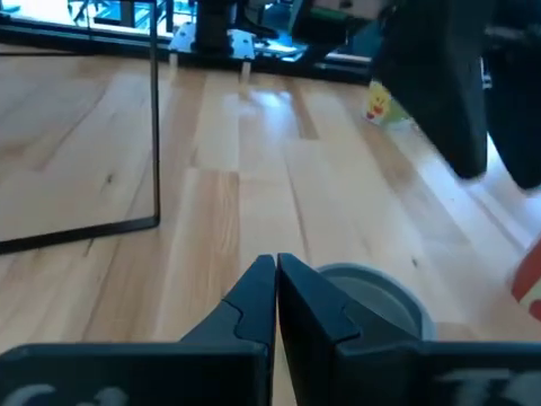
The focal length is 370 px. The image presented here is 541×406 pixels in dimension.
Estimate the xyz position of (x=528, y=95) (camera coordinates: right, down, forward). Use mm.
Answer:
(119, -50, 178)

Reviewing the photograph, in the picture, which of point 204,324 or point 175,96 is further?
point 175,96

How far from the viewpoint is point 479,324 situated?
221mm

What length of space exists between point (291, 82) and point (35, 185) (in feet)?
1.26

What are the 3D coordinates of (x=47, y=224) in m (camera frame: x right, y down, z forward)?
(-0.144, 0.014, 0.224)

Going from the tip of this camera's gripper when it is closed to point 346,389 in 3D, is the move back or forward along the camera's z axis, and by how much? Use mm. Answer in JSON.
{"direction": "back", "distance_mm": 54}

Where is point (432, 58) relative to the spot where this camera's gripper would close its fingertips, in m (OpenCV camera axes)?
(0.072, -0.087, 0.063)

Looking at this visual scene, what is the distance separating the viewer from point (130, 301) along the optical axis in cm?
18.9

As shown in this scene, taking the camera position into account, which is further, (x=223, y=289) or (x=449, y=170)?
(x=449, y=170)

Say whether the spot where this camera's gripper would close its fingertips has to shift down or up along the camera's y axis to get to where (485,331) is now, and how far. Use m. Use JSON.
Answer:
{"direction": "down", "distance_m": 0.053}

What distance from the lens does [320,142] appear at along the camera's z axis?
390 millimetres

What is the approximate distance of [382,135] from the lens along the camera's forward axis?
1.412ft

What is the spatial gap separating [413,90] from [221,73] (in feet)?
1.28

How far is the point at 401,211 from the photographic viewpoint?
1.007ft

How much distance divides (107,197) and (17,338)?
11.7 centimetres

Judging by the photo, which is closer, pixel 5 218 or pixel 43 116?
pixel 5 218

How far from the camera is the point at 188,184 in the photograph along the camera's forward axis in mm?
288

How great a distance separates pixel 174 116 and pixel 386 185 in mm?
225

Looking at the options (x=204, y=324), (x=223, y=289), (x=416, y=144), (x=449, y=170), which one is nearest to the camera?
(x=204, y=324)

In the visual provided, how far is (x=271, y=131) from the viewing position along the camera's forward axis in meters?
0.39

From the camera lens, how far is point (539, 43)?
0.588ft

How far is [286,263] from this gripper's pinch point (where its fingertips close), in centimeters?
1.2

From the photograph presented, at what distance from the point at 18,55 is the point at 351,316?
0.57 metres

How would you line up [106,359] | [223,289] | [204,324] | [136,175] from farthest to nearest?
[136,175], [223,289], [204,324], [106,359]

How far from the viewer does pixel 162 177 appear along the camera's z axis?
0.29 metres

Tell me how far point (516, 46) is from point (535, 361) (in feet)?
0.66

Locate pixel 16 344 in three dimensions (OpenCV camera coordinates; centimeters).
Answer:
(-11.8, 6.6, 15.9)
